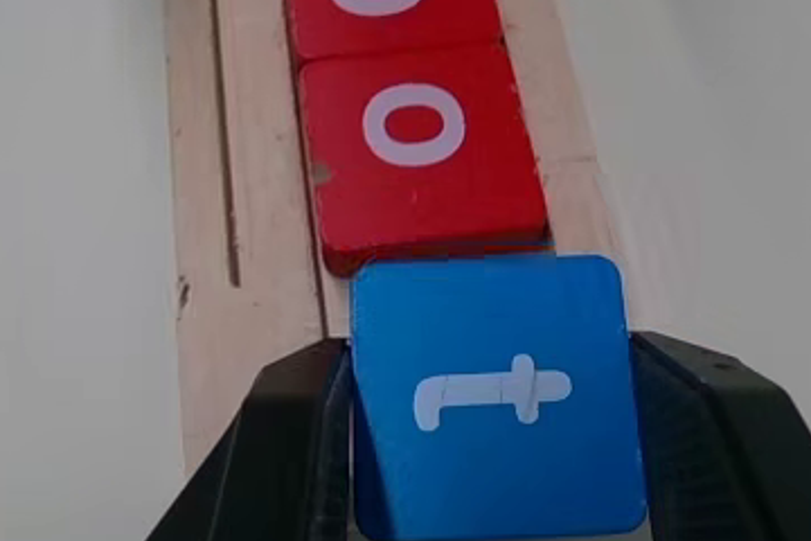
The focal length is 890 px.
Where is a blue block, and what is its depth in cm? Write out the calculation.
Location: (489, 361)
Edge pixels: (488, 260), (502, 537)
Size in the image = √((502 − 488)² + (537 − 260)²) = 277 px
True size ≈ 3.0 cm
Distance from the camera = focal length × true size / size in the image = 890 × 3.0 / 277 = 9.6 cm
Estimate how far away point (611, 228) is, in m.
0.131
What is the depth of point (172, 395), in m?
0.128
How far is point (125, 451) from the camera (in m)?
0.124
